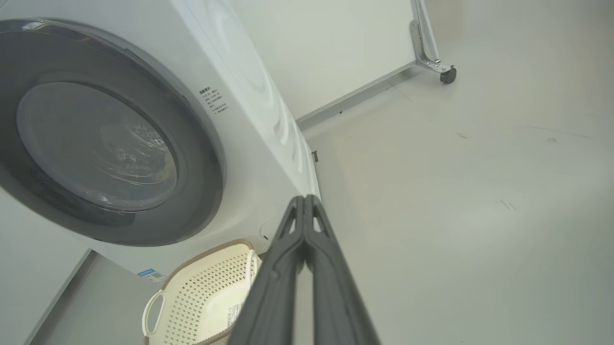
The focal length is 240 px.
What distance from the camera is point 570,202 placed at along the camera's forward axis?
44.8 cm

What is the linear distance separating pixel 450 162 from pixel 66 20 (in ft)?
2.76

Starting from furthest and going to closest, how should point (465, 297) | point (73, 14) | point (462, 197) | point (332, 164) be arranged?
point (332, 164) → point (462, 197) → point (465, 297) → point (73, 14)

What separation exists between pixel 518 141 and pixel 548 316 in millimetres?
438

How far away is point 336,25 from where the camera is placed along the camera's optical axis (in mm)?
939

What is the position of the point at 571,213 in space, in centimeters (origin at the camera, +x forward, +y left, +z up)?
(43.5, -51.5, -8.4)

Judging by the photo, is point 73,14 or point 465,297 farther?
point 465,297

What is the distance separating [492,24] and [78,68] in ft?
5.29

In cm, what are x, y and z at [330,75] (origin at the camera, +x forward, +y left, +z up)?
(104.9, -11.0, 41.9)

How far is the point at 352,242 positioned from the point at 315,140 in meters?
0.58

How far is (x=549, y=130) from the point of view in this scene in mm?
588

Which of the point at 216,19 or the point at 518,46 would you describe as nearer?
the point at 216,19

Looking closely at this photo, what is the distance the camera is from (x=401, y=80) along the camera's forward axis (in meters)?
1.14

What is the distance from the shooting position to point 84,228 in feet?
1.75

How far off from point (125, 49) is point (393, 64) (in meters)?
1.01

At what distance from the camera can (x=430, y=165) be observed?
68.4 cm

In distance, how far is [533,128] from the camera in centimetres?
61.2

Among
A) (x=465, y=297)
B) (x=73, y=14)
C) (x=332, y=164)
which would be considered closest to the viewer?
(x=73, y=14)

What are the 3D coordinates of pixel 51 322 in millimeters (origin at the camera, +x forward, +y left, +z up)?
(1025, 1186, -713)

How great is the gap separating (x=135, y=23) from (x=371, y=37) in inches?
35.44

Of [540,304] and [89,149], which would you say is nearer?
[540,304]

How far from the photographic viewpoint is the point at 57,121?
1.413 feet

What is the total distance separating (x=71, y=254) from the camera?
1.17 m
